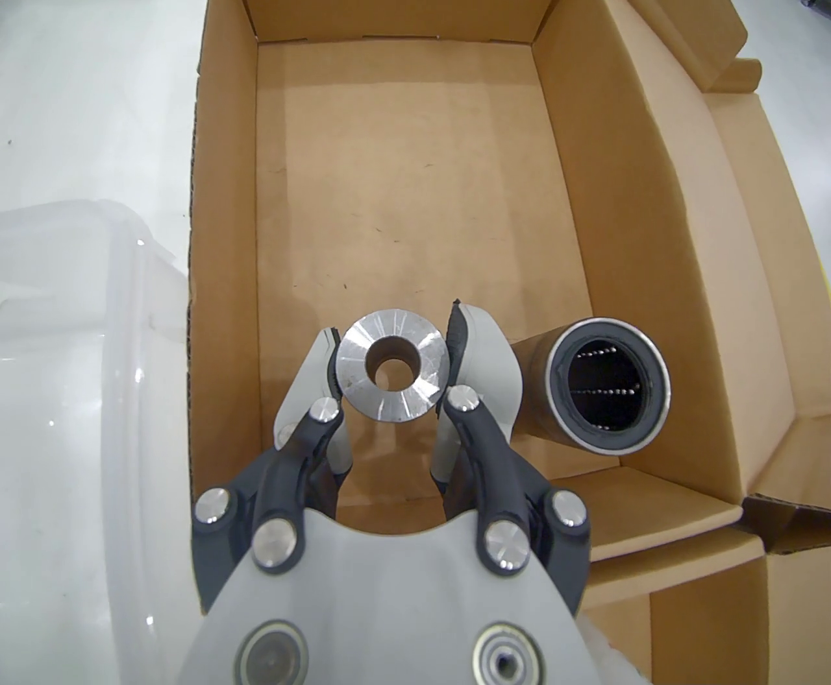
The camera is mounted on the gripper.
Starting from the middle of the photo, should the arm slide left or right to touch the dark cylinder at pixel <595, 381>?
right

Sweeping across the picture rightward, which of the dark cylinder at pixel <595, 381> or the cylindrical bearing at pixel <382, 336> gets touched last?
the dark cylinder

